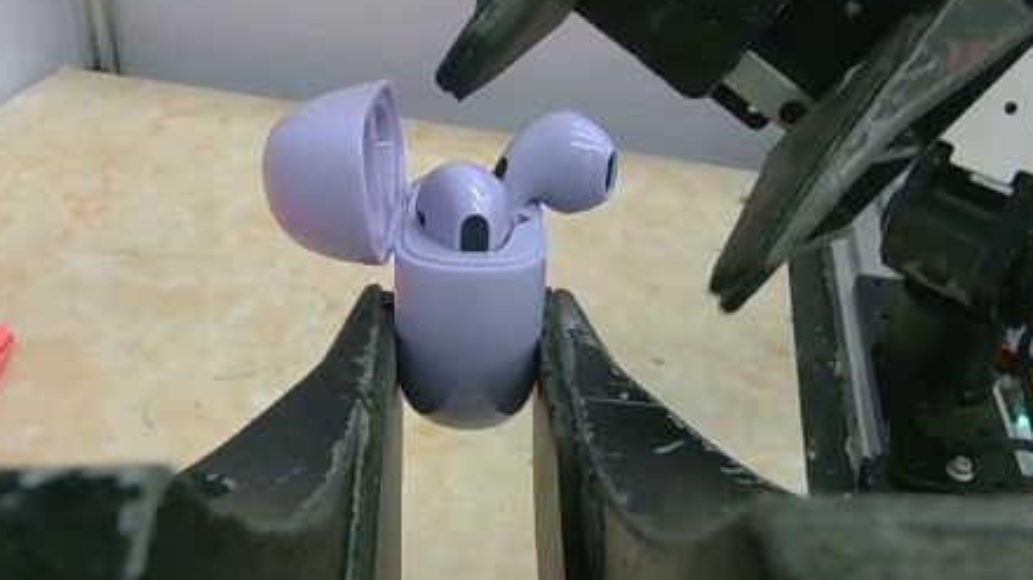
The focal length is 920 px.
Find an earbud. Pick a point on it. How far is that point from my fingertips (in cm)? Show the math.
Where the fingertips would meet: pixel (475, 312), depth ≈ 14.9 cm
Earbud: pixel (559, 163), depth ≈ 13.1 cm
Ahead = object depth - fingertip depth = 13.1 - 14.9 = -1.8 cm
Right of the fingertips ≈ 1.2 cm
Down from the fingertips ≈ -2.3 cm
Straight-line distance = √(ahead² + right² + down²) = √((-1.8)² + 1.2² + (-2.3)²) = 3.2 cm
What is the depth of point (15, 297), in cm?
60.0
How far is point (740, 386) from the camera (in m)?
0.560
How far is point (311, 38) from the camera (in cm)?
90.6
